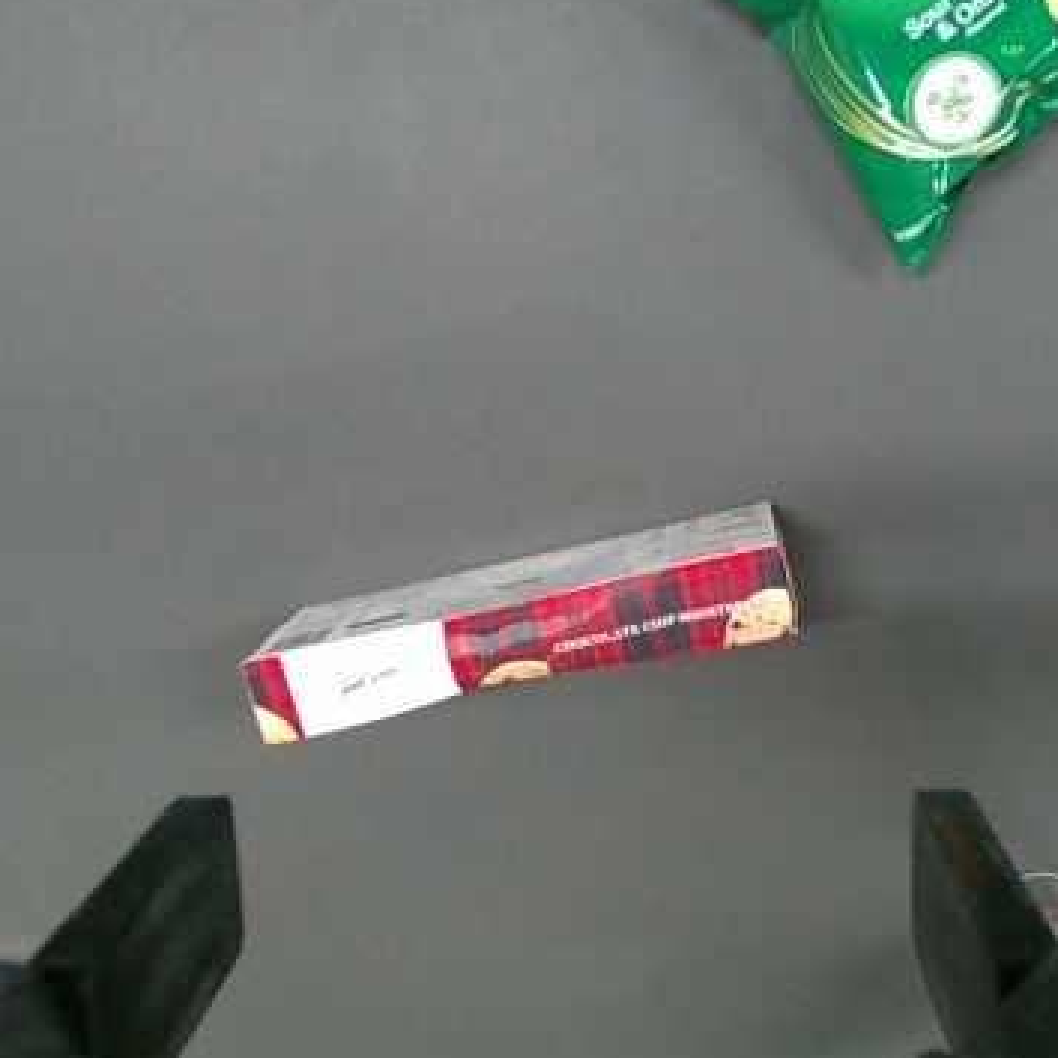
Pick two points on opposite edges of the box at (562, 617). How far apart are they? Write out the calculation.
True size ≈ 23.2 cm
Edge pixels: (250, 689), (786, 566)
Size in the image = √((786 - 250)² + (689 - 566)²) = 550 px
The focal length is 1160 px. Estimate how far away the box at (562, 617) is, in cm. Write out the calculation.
Distance = focal length · true size / size in the image = 1160 · 23.2 / 550 = 48.9 cm
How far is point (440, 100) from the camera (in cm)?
52.9
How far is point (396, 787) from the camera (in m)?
0.59
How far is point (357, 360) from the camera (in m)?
0.55
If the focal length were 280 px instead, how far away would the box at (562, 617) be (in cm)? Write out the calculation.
Distance = focal length · true size / size in the image = 280 · 23.2 / 550 = 11.8 cm
